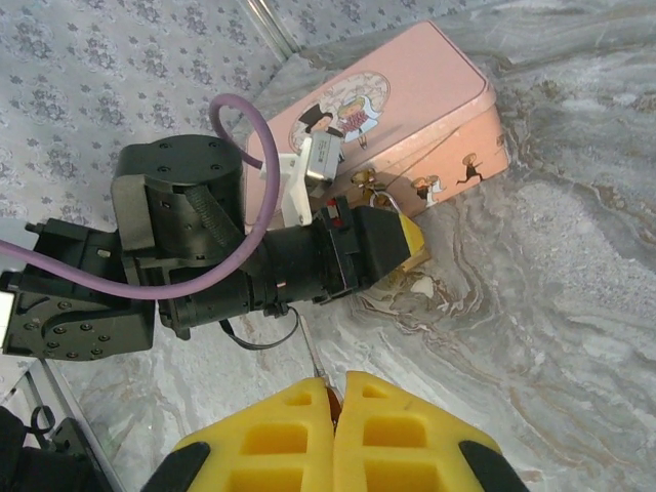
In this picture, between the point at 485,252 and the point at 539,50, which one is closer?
the point at 485,252

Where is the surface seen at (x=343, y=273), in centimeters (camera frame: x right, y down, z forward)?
(1.0, 1.8, 26.5)

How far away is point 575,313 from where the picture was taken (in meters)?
0.263

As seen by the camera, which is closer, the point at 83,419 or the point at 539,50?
the point at 539,50

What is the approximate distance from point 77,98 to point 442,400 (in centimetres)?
67.7

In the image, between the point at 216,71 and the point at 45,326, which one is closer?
the point at 45,326

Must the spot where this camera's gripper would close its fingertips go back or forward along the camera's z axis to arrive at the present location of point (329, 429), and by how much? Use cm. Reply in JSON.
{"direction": "back", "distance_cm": 2.6}

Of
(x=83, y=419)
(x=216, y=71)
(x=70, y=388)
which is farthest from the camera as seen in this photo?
(x=216, y=71)

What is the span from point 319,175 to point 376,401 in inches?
9.45

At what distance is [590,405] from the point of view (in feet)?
0.756

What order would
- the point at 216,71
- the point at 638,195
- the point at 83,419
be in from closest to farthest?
the point at 638,195 < the point at 83,419 < the point at 216,71

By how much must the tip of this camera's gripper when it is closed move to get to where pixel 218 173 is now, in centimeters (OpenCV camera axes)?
(-5.9, -7.3, 11.6)

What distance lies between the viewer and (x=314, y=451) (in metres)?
0.061

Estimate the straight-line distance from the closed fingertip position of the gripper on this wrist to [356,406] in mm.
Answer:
19

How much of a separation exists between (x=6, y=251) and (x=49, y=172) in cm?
50.0

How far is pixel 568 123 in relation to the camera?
13.88 inches

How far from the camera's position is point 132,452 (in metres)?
0.408

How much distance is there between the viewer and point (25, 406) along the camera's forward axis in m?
0.579

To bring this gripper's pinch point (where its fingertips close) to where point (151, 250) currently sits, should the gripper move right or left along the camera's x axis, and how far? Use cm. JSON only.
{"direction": "left", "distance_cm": 10.3}

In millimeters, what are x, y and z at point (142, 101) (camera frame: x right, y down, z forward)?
(-323, -251, 689)

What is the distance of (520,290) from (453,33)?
40.7 centimetres

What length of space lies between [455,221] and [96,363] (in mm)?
504

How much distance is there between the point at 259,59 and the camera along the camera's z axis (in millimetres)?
832

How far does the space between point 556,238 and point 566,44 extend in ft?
0.800

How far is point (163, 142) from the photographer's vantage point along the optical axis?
0.743 feet

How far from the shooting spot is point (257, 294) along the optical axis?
0.266 meters

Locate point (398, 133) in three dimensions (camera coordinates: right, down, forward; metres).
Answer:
(0.057, -0.094, 0.333)
